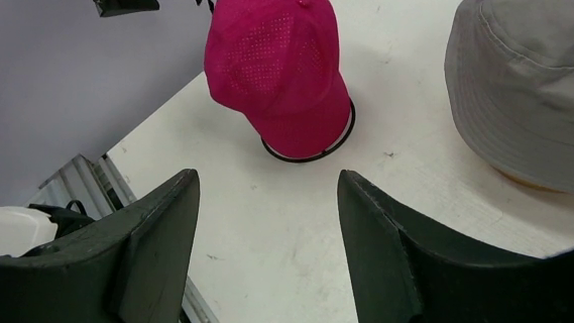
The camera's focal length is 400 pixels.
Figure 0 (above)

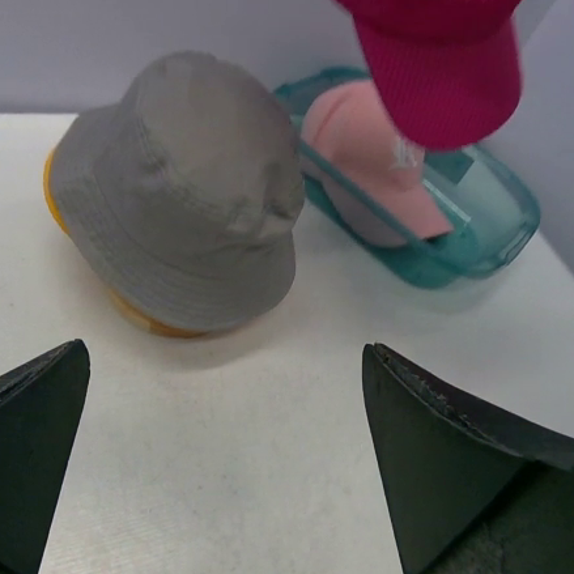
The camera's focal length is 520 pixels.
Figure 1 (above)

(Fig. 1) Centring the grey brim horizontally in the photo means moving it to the right.
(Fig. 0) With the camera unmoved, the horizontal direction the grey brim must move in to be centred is left.
